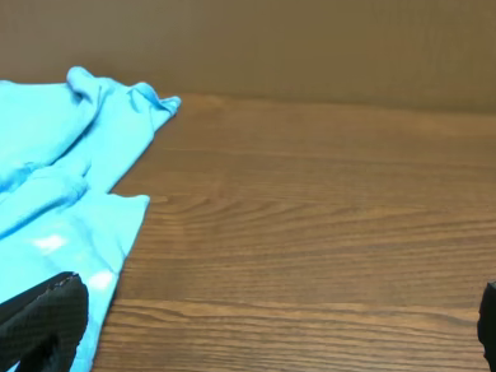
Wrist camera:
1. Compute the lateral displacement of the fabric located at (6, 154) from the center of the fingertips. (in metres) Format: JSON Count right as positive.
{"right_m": -0.278}
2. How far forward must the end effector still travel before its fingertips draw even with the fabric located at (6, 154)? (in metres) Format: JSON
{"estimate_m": 0.293}
